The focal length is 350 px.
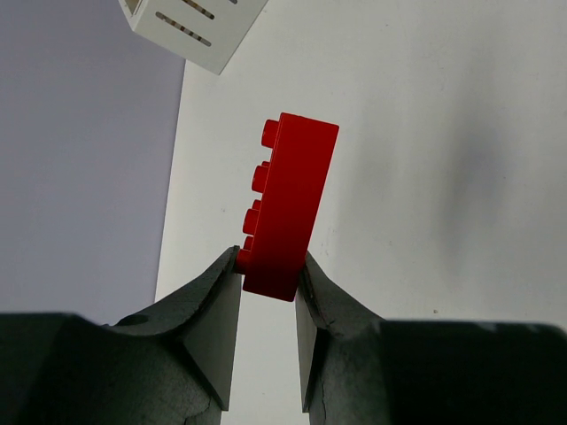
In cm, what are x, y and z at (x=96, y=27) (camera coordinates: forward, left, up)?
(47.1, 25.6, 25.8)

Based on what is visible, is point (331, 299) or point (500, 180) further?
point (500, 180)

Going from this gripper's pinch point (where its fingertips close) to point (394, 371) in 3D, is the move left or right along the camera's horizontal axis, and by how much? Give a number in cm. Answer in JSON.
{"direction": "right", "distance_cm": 1.7}

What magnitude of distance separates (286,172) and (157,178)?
1.546 feet

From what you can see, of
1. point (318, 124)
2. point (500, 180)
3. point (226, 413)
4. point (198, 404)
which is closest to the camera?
point (198, 404)

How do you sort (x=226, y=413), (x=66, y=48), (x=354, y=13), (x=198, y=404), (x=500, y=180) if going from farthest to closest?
(x=66, y=48) → (x=226, y=413) → (x=354, y=13) → (x=500, y=180) → (x=198, y=404)

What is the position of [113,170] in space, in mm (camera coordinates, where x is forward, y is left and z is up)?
(492, 240, 63)

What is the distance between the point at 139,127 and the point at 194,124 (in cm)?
8.2

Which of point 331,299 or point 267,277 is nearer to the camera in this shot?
point 331,299

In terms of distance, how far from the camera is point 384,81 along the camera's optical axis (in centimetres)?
31.6

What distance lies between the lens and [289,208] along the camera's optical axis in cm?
11.6

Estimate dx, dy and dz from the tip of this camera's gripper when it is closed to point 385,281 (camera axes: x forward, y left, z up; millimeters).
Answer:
(144, -94, -39)

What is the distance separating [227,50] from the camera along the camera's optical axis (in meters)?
0.471

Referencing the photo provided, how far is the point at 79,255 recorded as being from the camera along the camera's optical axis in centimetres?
46.0

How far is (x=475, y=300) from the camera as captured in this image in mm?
247

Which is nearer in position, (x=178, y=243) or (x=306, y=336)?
(x=306, y=336)

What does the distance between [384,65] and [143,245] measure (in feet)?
1.352

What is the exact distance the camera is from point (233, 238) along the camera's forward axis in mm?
430

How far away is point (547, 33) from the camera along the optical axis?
23.8 centimetres

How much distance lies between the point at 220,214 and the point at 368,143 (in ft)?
0.718

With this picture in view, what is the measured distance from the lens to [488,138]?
9.99 inches

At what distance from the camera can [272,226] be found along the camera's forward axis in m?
0.118

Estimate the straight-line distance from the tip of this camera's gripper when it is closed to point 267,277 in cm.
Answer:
2.7

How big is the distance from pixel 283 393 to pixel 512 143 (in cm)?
30.3

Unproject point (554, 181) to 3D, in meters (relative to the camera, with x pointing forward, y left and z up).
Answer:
(0.225, -0.179, 0.022)

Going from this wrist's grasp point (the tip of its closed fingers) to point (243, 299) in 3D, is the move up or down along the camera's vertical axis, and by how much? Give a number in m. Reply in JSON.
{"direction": "down", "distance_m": 0.082}

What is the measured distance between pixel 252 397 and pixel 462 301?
0.815 ft
